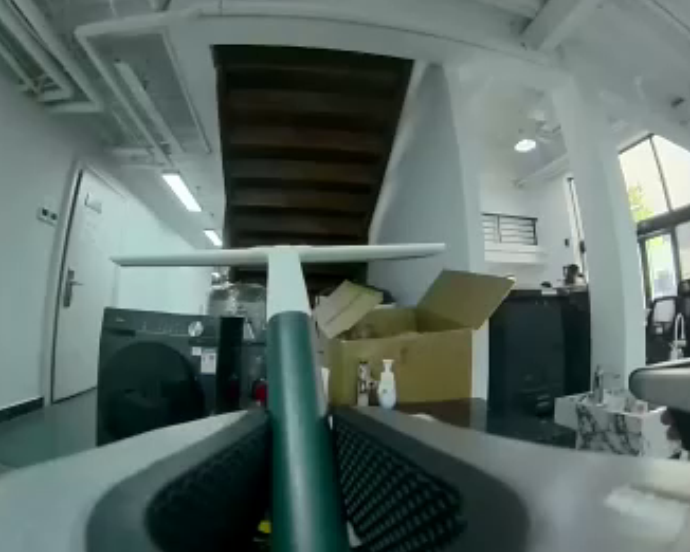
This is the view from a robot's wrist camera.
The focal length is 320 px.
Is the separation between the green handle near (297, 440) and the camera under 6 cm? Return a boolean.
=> false
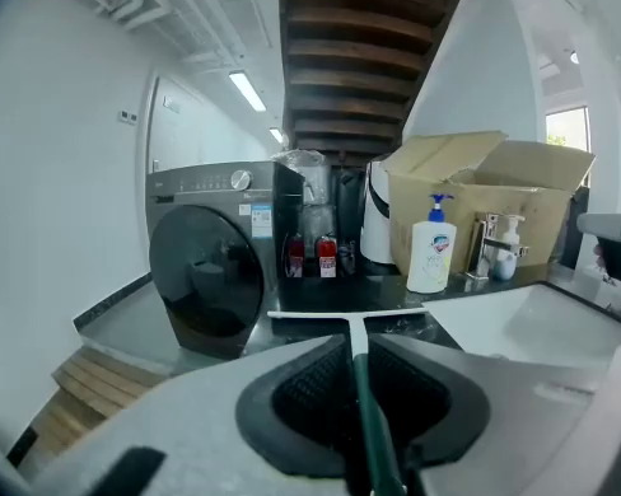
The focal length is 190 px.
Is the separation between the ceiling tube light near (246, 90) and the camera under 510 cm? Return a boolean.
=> true
